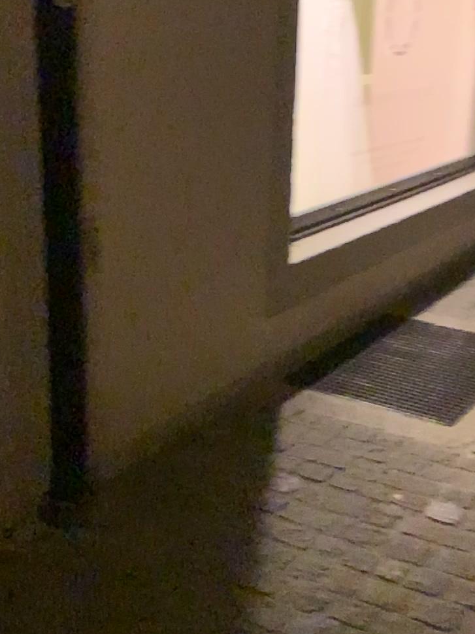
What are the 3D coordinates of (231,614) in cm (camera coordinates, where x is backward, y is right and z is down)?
(-226, -1, 64)

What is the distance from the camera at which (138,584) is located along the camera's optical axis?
7.76 feet

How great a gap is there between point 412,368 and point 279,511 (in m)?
1.15

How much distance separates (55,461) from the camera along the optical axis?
2.58 metres

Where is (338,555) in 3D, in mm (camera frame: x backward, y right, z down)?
(-2507, 245, 575)

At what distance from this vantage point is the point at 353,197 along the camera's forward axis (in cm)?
407

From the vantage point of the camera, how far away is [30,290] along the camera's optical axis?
2.39 meters

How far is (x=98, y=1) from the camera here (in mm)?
2410

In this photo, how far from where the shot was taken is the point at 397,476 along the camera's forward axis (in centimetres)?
291

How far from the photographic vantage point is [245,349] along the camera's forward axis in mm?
3290

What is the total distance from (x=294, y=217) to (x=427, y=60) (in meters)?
1.51

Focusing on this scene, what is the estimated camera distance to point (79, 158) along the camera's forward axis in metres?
2.40

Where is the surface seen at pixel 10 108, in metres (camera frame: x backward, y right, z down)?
(-2.25, -0.48, -0.44)

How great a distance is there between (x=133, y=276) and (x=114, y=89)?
483 millimetres

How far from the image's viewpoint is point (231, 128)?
117 inches
